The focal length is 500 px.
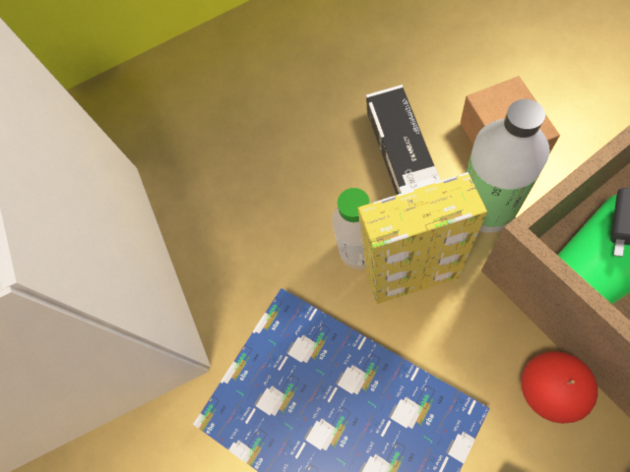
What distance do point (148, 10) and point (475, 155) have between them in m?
0.503

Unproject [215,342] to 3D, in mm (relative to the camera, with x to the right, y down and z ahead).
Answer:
(-112, 119, 554)

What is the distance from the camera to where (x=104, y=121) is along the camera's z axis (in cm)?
69.8

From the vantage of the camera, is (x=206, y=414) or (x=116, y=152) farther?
(x=116, y=152)

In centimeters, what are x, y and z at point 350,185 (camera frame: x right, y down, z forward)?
(4.4, -6.2, 60.7)

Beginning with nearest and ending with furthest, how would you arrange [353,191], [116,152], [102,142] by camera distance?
[353,191] < [102,142] < [116,152]

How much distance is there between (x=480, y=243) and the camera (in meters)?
0.557

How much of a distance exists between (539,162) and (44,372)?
0.438 metres

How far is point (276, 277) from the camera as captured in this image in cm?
57.4

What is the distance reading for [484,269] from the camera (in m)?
0.535

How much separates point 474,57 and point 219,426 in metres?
0.550

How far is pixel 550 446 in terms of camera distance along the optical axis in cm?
47.1

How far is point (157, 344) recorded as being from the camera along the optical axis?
16.51 inches

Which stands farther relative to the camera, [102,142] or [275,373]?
[102,142]

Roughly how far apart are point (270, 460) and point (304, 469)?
34 mm

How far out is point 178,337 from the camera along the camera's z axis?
0.482 m

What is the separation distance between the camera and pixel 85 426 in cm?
51.1
